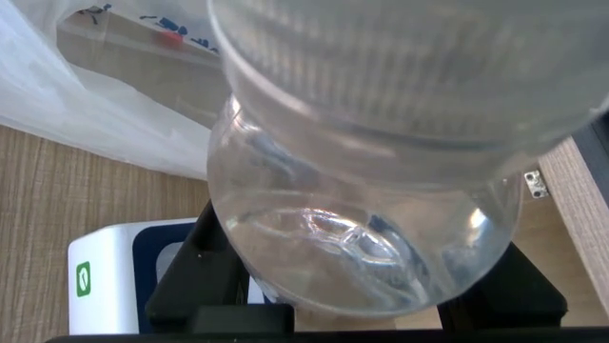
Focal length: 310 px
Pixel (95,65) nearer to the lens than pixel (581,229)? Format: JSON
Answer:
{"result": false}
Identify whichever of pixel (84,112) and pixel (175,81) lies farther from the camera. Format: JSON
Answer:
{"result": "pixel (175,81)"}
What distance separates pixel (592,241) from the camera? Give it in inches. Format: JSON
Answer:
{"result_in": 7.6}
Depth of pixel (65,309) from the viewer? Give it in inches. Format: JSON
Answer:
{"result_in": 7.5}
If you stretched a string from pixel (84,112) straight to pixel (95,65), how long would it be? Give it in inches. Format: JSON
Answer:
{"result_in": 3.9}
Estimate the camera's range to pixel (125,25). Give it in inches. Format: JSON
Answer:
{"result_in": 10.9}
Any idea how far pixel (175,81) is from pixel (125,25)? Give it in inches. Format: JSON
Answer:
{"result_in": 2.4}
